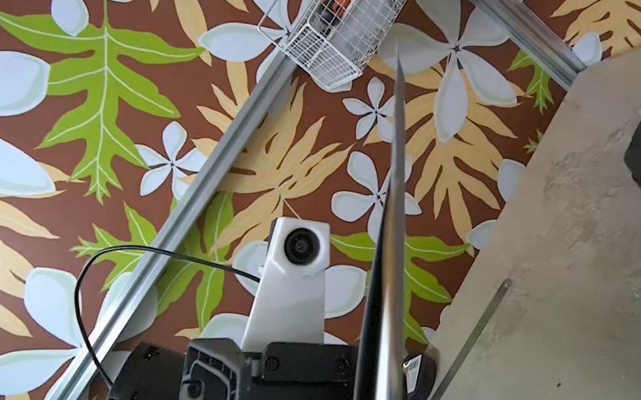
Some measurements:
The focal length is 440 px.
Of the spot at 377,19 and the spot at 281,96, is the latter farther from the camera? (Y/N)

Y

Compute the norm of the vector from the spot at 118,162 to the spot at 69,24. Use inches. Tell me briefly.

Roughly 6.8 in.

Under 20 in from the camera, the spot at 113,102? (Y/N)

N

